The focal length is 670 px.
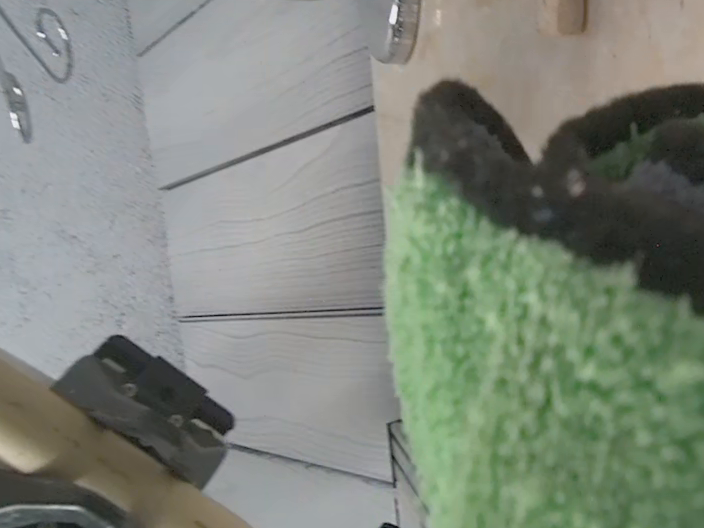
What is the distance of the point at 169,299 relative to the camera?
801 mm

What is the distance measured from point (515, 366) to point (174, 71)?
2.450ft

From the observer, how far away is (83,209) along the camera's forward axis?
2.515 feet

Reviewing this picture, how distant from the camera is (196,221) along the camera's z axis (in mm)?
793

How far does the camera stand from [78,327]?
0.787 metres

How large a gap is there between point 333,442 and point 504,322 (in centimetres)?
82.7

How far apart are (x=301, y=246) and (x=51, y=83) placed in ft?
0.870

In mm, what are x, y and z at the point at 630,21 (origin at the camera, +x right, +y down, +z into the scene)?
(122, -101, 274)

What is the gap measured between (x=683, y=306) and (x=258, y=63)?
0.751 meters

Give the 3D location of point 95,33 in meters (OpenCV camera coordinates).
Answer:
(-0.225, -0.207, 0.743)

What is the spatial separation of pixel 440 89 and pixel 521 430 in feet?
0.119

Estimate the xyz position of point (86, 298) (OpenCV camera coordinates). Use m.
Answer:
(-0.237, 0.028, 0.780)

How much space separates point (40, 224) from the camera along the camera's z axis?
29.97 inches

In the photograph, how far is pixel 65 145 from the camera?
75.5cm

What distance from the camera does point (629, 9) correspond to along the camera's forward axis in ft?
0.895

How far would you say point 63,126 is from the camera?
75.2 centimetres

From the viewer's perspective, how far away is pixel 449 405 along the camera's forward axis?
0.215 ft

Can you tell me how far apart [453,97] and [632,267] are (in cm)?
2.9
